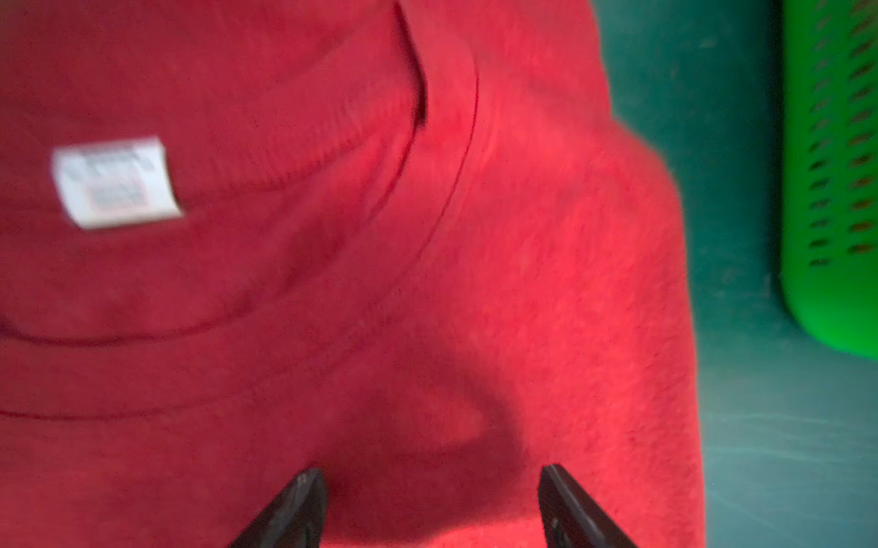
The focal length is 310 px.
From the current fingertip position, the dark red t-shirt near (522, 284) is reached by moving 3.0 cm right, 3.8 cm up and 3.4 cm forward.
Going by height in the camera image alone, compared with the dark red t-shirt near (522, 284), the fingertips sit lower.
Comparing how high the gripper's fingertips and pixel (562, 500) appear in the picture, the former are higher.
